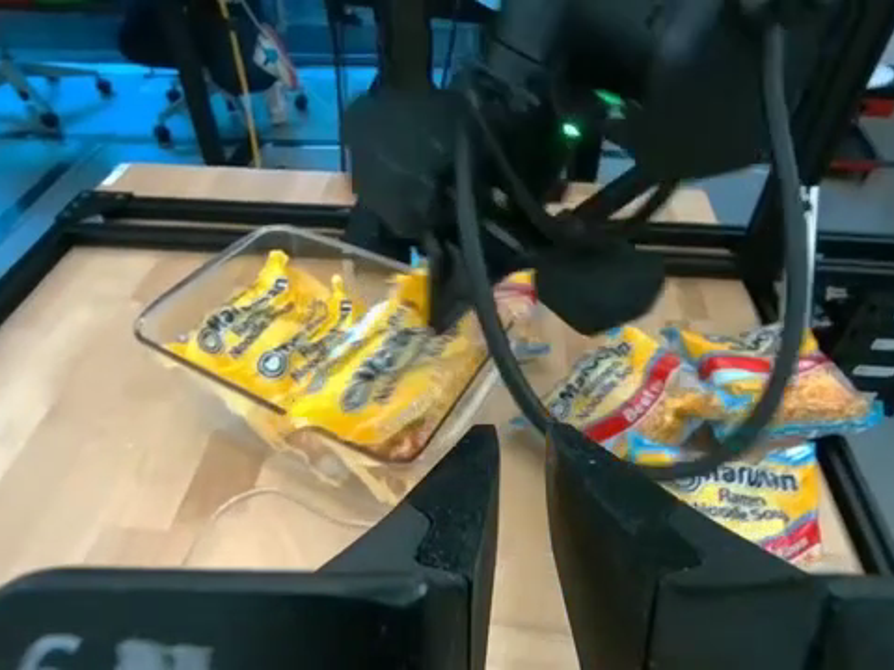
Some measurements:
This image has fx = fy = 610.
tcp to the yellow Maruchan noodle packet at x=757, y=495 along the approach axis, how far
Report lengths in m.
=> Measured along the approach axis, the fingertips are short of the yellow Maruchan noodle packet at x=757, y=495 by 0.226 meters.
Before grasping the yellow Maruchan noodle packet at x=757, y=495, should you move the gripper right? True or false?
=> True.
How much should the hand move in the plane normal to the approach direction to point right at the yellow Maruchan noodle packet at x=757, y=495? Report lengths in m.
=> The in-plane displacement from the gripper axis to the yellow Maruchan noodle packet at x=757, y=495 amounts to 0.175 meters to the right and 0.165 meters down.
